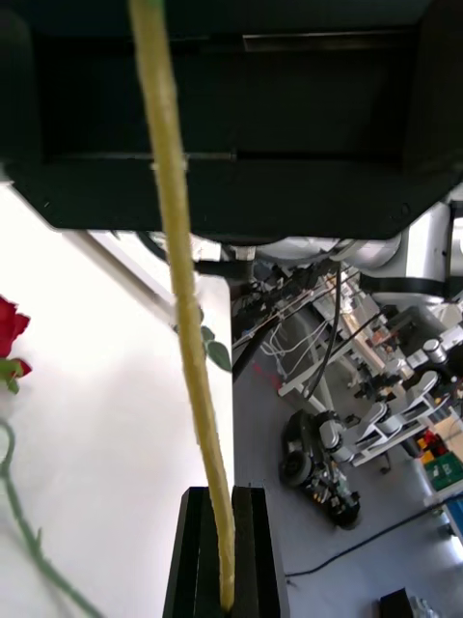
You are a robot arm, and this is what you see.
Checking the point at (327, 493) against the point at (266, 390), the farther from the camera turns out to be the point at (266, 390).
The distance between the lens and the point at (380, 555) is 243cm.
Measured from the camera, the point at (36, 354) is 40cm away.
The range from the camera to the point at (122, 361) is 50cm.
In camera coordinates, the point at (354, 349) has a depth of 268cm.
